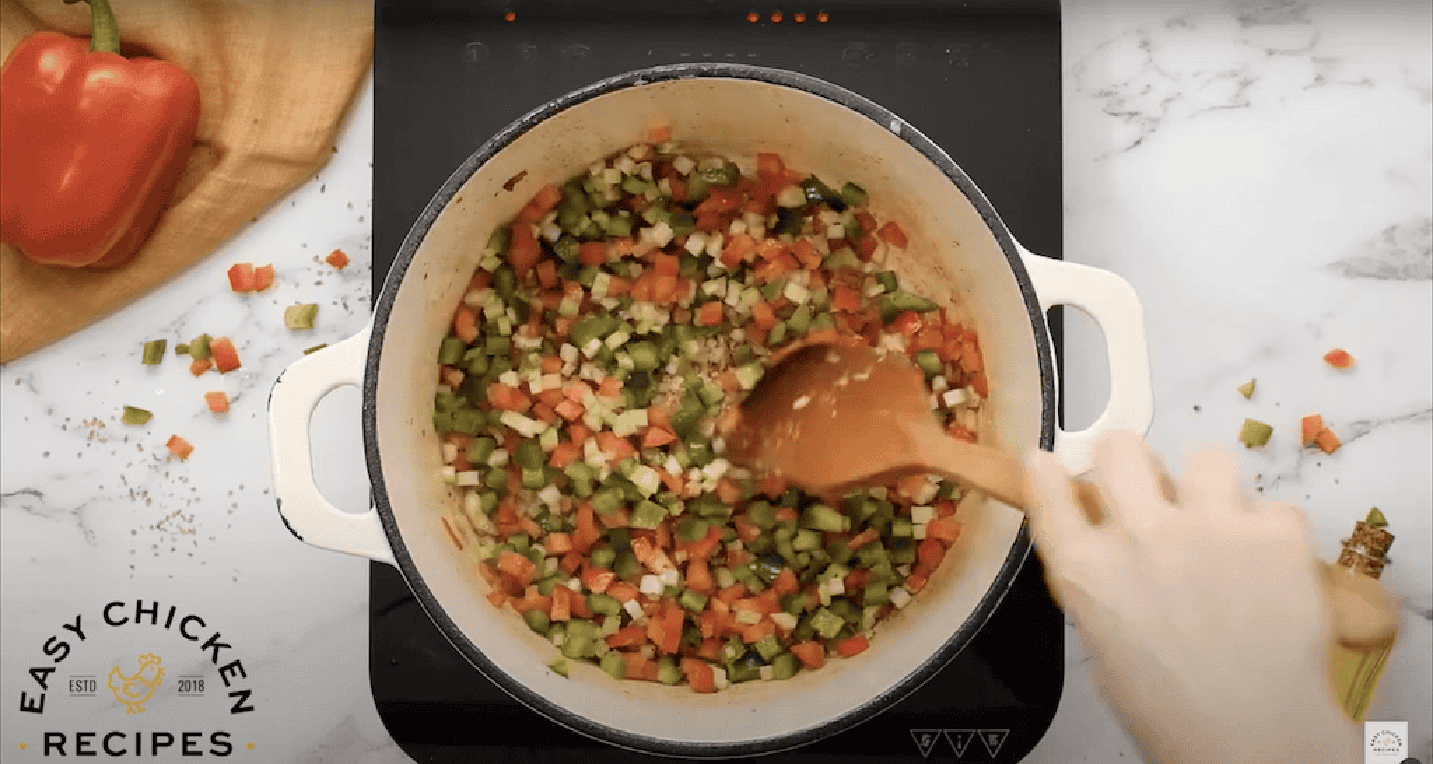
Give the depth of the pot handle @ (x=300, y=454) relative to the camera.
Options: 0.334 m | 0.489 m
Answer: 0.489 m
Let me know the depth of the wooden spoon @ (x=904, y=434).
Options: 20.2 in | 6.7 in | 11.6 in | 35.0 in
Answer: 20.2 in
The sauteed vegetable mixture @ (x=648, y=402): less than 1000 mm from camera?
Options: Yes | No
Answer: Yes
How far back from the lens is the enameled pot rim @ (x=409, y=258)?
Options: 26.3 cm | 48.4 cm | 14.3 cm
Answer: 48.4 cm
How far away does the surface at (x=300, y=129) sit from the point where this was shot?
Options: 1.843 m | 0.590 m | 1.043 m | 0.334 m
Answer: 0.590 m
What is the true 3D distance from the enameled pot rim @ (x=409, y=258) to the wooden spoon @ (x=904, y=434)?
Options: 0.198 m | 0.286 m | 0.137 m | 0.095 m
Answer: 0.198 m
